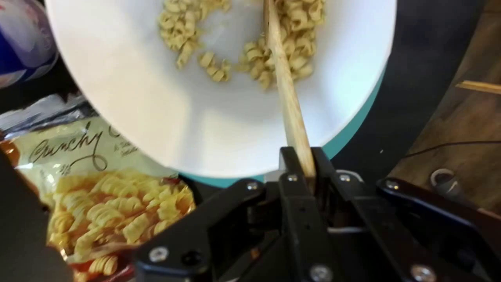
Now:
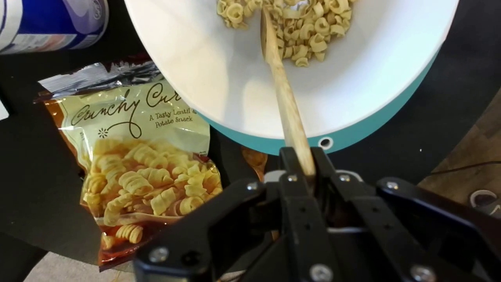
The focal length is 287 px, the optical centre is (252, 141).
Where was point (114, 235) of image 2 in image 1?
[87, 270]
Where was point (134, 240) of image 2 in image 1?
[108, 272]
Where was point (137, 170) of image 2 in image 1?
[105, 201]
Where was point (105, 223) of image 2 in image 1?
[77, 259]
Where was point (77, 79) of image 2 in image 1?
[31, 114]
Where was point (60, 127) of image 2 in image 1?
[17, 166]
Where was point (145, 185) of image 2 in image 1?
[115, 216]
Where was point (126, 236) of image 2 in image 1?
[100, 269]
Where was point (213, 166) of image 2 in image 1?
[185, 187]
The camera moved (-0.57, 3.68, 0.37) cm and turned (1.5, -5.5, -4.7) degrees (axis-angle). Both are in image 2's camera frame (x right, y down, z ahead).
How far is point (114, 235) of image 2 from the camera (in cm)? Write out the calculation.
Match in image 1: (87, 270)
Lens distortion: small
Corrected for the turn = (87, 270) rotated by (-1.5, 5.5, 4.7) degrees = (111, 260)
Parallax in y = 260 - 235 = 25 px
Pixels from centre = 260 - 141 = 119 px
Depth = (focal length * move down - pixels from centre * move ahead) / parallax = (287 * 3.68 - 119 * 0.37) / 25 = (1056.16 - 44.03) / 25 = 1012.13 / 25 = 40.5 cm
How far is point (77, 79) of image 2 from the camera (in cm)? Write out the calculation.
Match in image 1: (31, 114)
Lens distortion: small
Corrected for the turn = (31, 114) rotated by (-1.5, 5.5, 4.7) degrees = (75, 107)
Parallax in y = 107 - 79 = 28 px
Pixels from centre = 107 - 141 = -34 px
Depth = (focal length * move down - pixels from centre * move ahead) / parallax = (287 * 3.68 - (-34) * 0.37) / 28 = (1056.16 - (-12.58)) / 28 = 1068.74 / 28 = 38.2 cm
